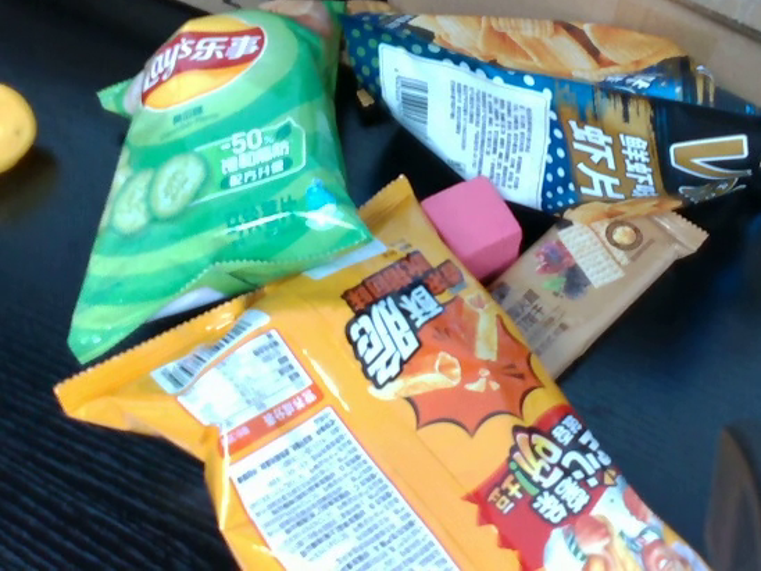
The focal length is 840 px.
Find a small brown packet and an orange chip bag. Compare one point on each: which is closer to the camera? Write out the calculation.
Small brown packet: pixel (570, 286), depth ~ 40.4 cm
Orange chip bag: pixel (375, 421), depth ~ 31.0 cm
Depths: 31.0 < 40.4
Answer: orange chip bag
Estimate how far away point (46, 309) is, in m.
0.400
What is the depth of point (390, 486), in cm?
29.3
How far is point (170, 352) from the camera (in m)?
0.337
